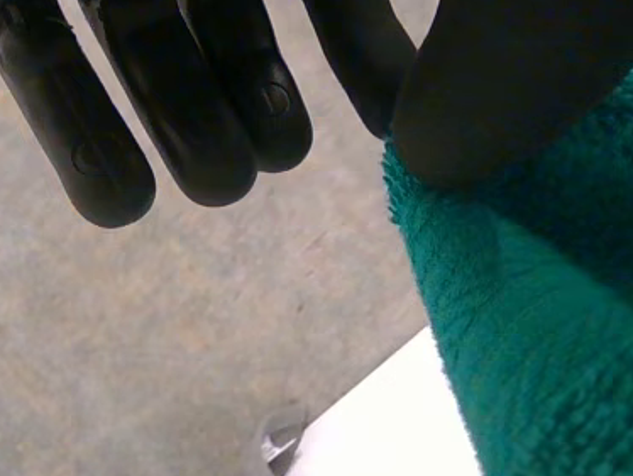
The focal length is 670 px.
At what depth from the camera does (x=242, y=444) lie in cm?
69.2

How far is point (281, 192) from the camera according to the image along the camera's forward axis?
2.210ft

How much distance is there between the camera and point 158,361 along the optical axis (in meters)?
0.666

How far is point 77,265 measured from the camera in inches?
25.36

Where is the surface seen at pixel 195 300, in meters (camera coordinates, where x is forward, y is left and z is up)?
(0.668, 0.122, -0.062)

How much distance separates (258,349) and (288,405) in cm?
6.7

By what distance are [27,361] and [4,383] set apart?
0.031m

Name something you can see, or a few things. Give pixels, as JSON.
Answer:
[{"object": "green towel", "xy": [627, 353]}]

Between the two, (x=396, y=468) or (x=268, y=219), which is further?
(x=268, y=219)

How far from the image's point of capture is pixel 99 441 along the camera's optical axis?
2.176ft

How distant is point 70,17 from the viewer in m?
0.623

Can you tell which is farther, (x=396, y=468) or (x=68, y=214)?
(x=68, y=214)

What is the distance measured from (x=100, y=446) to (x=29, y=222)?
233 mm

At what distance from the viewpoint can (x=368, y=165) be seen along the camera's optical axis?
0.687 m

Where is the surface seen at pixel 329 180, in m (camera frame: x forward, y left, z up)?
(0.681, -0.012, 0.059)

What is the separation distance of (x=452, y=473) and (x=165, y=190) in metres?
0.372

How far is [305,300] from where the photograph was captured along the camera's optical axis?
0.688m
